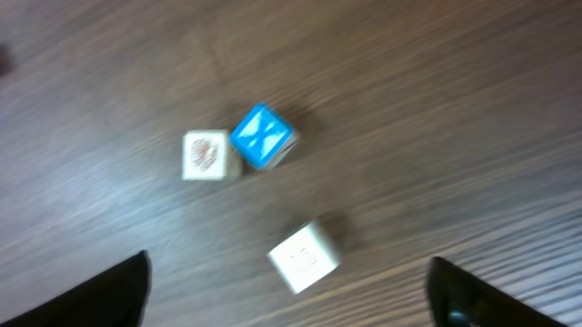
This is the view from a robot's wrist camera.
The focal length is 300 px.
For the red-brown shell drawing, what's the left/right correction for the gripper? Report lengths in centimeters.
Left 5.4 centimetres
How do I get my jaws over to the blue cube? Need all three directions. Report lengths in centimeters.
Left 1.5 centimetres, up 1.0 centimetres and forward 10.1 centimetres
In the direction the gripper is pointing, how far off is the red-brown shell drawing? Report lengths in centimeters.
10.4 centimetres
